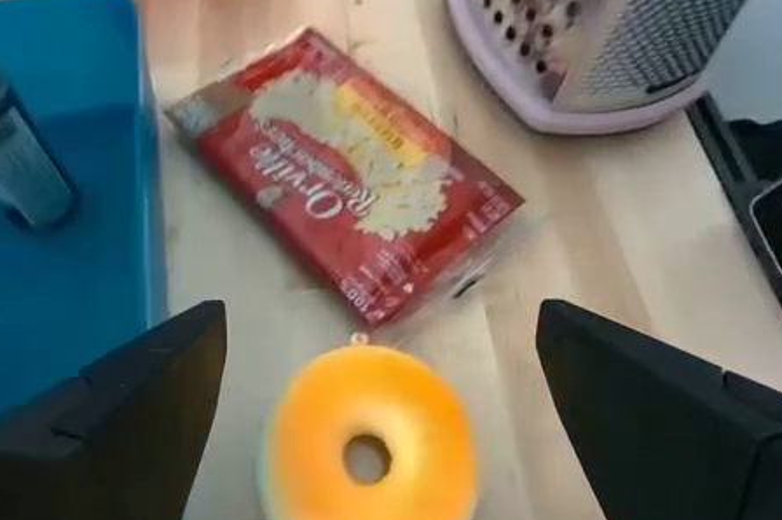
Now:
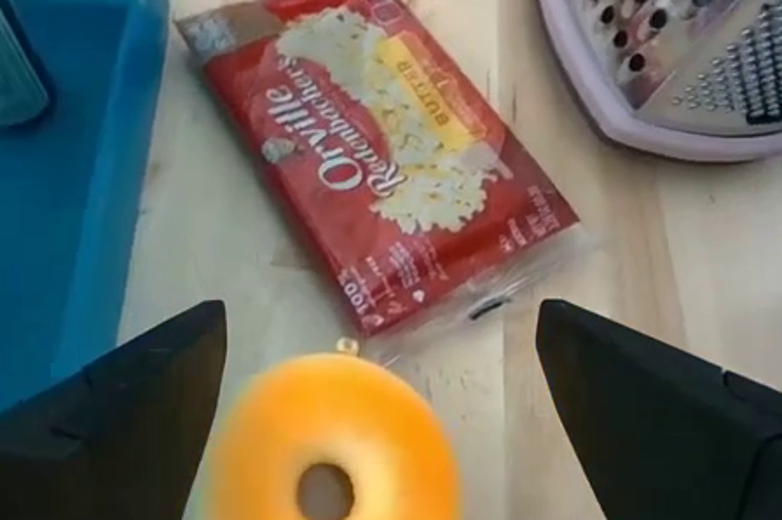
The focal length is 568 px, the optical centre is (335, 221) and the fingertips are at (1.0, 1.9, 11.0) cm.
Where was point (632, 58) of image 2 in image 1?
[537, 63]
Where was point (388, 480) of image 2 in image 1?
[417, 441]
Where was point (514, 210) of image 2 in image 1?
[470, 204]
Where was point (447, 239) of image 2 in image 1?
[422, 239]
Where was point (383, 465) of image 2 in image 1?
[411, 429]
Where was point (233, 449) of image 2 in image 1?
[284, 433]
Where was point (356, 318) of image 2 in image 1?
[362, 316]
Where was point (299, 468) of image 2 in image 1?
[342, 441]
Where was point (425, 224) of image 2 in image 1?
[401, 230]
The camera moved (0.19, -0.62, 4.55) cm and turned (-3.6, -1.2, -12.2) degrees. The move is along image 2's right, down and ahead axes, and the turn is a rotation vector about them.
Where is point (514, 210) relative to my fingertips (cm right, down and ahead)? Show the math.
Same point in image 1: (470, 204)
Lens distortion: small
Without the rotation = (470, 204) rotated by (3.6, 1.2, 12.2) degrees = (487, 199)
Disparity in x = 487 - 514 = -27 px
Pixels from centre = 487 - 335 = 152 px
Depth = (focal length · move right - pixels from centre · move ahead) / disparity = (568 · 0.19 - 152 · 4.55) / (-27) = (107.92 - 691.6) / (-27) = -583.68 / (-27) = 21.6 cm
Right of the camera = (x - centre x) · depth / focal length = (514 - 335) · 21.6 / 568 = 6.8 cm
Down from the camera = (y - centre y) · depth / focal length = (210 - 221) · 21.6 / 568 = -0.4 cm
From the fingertips = (right, down, depth) - fingertips = (6.8, -0.4, 21.6) - (1.0, 1.9, 11.0) = (5.8, -2.3, 10.6) cm
Between the fingers? no
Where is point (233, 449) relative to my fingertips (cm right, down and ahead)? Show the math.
Same point in image 1: (284, 433)
Lens distortion: small
Without the rotation = (284, 433) rotated by (3.6, 1.2, 12.2) degrees = (258, 379)
Disparity in y = 379 - 449 = -70 px
Pixels from centre = 379 - 221 = 158 px
Depth = (focal length · move down - pixels from centre · move ahead) / disparity = (568 · (-0.62) - 158 · 4.55) / (-70) = (-352.16 - 718.9) / (-70) = -1071.06 / (-70) = 15.3 cm
Right of the camera = (x - centre x) · depth / focal length = (233 - 335) · 15.3 / 568 = -2.7 cm
Down from the camera = (y - centre y) · depth / focal length = (449 - 221) · 15.3 / 568 = 6.1 cm
From the fingertips = (right, down, depth) - fingertips = (-2.7, 6.1, 15.3) - (1.0, 1.9, 11.0) = (-3.7, 4.2, 4.3) cm
Between the fingers? no
